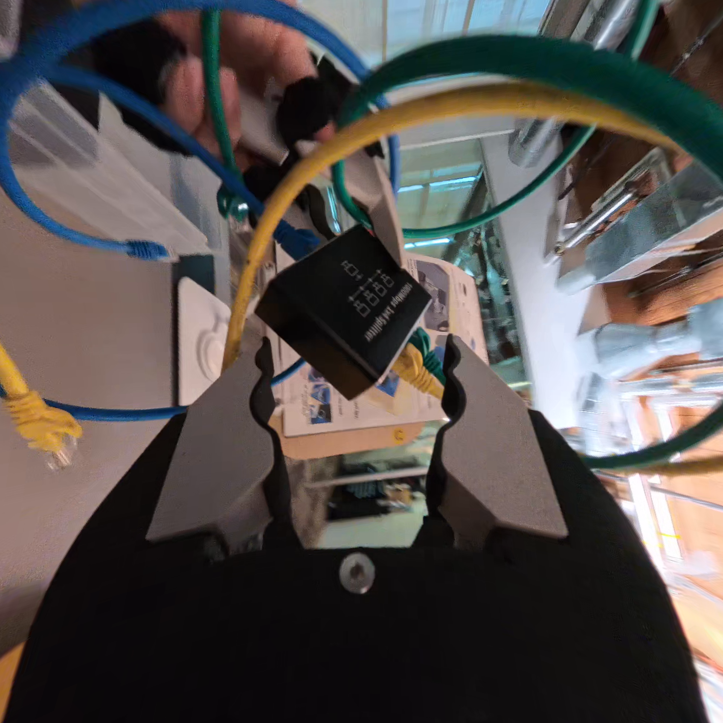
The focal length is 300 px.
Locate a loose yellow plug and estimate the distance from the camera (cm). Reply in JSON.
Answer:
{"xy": [47, 424], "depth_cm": 12.7}

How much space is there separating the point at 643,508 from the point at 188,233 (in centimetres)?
321.3

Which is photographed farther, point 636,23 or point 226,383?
point 636,23

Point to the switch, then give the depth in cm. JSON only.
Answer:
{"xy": [344, 308], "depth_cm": 14.2}

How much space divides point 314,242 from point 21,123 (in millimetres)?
219

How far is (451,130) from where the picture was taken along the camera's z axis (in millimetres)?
2951

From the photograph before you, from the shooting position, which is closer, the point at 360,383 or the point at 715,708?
the point at 360,383

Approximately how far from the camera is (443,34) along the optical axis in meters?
2.52

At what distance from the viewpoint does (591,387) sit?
2.46m

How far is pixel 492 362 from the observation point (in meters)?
4.48

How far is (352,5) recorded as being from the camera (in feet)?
7.40

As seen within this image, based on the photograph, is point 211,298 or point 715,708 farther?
point 715,708

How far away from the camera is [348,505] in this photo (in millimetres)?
4844

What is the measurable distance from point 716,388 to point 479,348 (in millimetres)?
1974

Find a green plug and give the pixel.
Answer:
(428, 350)

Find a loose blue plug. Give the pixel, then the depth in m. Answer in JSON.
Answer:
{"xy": [145, 248], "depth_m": 0.221}

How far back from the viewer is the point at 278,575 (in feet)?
0.16

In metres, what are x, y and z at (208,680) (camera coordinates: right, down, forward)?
(-0.020, 0.042, 0.040)

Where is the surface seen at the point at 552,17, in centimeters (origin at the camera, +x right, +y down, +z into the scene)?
(152.0, -274.0, 241.3)

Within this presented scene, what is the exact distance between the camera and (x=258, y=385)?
0.333ft

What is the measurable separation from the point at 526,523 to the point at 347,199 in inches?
6.10

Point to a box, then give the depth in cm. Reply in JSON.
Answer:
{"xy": [352, 414], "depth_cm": 43.3}
